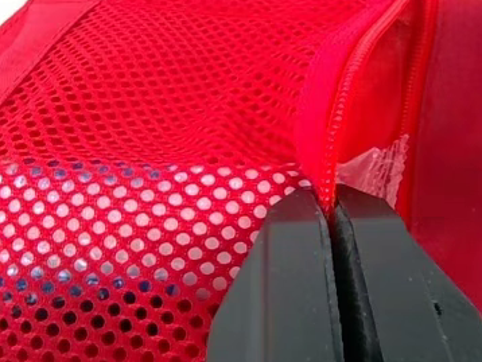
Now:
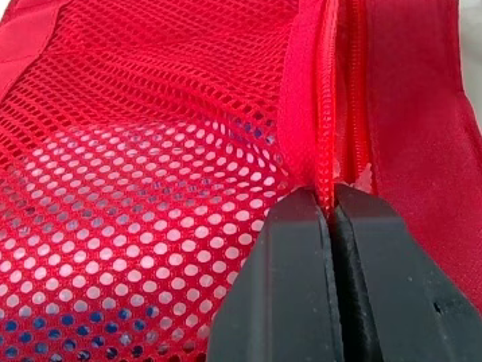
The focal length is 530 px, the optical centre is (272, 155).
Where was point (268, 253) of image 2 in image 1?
on the gripper
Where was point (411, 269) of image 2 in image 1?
on the gripper
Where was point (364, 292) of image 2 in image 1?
on the gripper
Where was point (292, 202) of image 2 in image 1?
on the gripper
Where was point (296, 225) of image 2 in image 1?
on the gripper
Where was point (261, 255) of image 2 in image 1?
on the gripper
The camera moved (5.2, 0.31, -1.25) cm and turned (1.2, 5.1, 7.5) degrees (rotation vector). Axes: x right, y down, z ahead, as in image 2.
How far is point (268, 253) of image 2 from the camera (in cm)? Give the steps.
In image 1: it moves with the camera, so can't triangulate
Depth by eye ≈ 7.2 cm
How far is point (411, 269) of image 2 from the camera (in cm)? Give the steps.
In image 1: it moves with the camera, so can't triangulate
Depth by eye ≈ 6.7 cm
